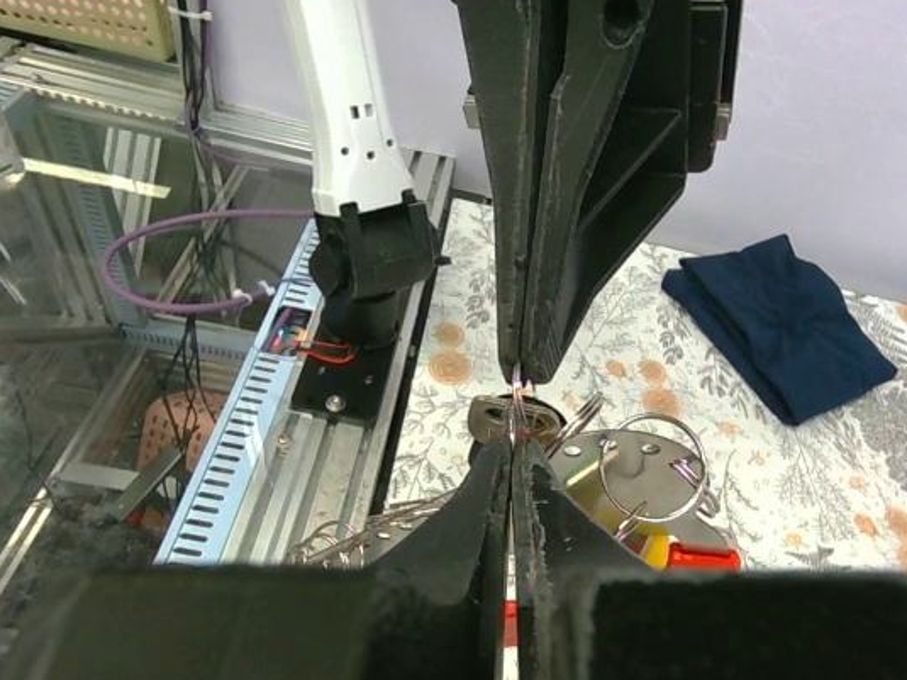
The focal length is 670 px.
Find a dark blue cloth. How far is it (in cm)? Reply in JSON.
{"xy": [767, 306], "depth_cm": 70.6}
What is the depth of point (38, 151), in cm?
66.6
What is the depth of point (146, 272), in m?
0.60
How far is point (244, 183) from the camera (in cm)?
70.9
